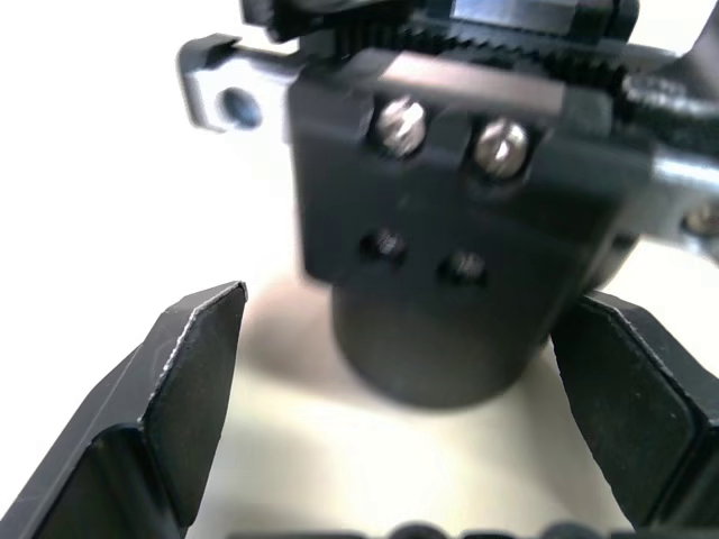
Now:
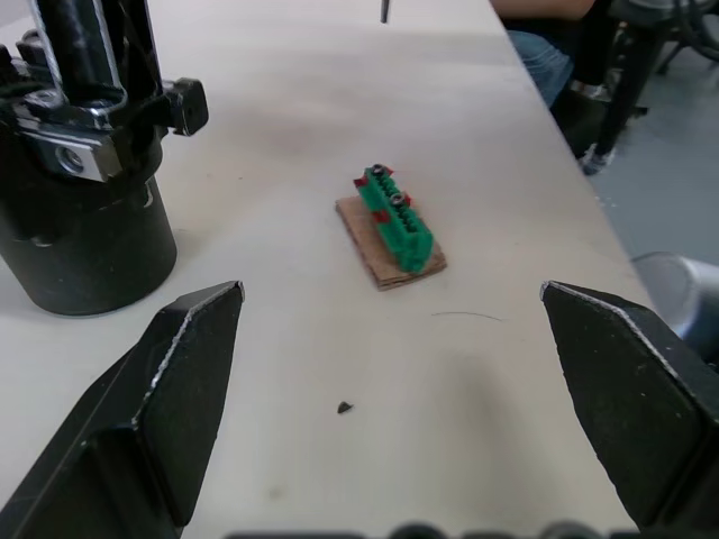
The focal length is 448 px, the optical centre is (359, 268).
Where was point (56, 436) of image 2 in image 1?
on the gripper
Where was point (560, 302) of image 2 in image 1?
on the gripper
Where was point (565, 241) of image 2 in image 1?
out of view
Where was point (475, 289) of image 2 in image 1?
out of view
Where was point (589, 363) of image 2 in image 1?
on the gripper
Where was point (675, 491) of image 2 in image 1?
on the gripper
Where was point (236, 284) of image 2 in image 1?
on the gripper
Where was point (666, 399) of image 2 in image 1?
on the gripper
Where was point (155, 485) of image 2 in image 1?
on the gripper
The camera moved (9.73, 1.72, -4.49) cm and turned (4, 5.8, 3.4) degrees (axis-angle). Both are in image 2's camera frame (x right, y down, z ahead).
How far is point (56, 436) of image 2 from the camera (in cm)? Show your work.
Match in image 1: it moves with the camera, so can't triangulate
Depth by eye ≈ 5.8 cm
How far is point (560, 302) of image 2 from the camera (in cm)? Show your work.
Match in image 1: it moves with the camera, so can't triangulate
Depth by eye ≈ 9.3 cm
